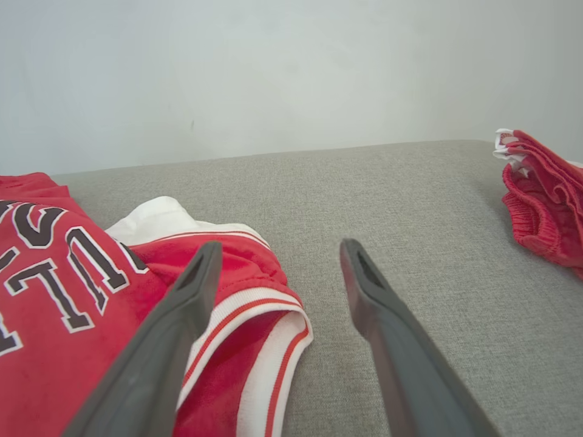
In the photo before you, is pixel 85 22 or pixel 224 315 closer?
pixel 224 315

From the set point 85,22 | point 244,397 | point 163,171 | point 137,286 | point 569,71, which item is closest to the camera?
point 244,397

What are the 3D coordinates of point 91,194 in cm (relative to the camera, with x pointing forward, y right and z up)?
(33.4, -22.6, 2.7)

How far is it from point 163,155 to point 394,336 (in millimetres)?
606

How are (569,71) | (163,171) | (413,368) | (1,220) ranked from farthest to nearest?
(569,71)
(163,171)
(1,220)
(413,368)

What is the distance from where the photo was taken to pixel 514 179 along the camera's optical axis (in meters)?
0.249

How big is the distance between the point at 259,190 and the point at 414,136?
416mm

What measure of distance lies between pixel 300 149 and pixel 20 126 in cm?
52.4

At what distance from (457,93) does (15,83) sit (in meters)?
0.787

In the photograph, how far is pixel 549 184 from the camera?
0.704 ft

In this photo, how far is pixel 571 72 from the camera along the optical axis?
547 millimetres

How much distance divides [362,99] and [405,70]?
8.5cm

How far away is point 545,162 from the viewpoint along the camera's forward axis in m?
0.216

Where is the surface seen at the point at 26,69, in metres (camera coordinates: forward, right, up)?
(0.500, -0.449, 0.253)

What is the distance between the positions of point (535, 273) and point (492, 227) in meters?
0.053

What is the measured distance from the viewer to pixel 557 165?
0.210 meters

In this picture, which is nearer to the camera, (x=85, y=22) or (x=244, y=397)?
(x=244, y=397)

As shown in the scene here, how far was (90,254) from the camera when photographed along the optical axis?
17.8cm

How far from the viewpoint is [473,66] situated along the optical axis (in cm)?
53.9

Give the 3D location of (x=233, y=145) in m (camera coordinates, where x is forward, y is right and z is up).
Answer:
(0.589, -0.113, 0.141)

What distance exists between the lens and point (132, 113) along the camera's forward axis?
0.548 meters

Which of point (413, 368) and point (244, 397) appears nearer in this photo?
point (413, 368)

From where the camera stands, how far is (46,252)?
191mm
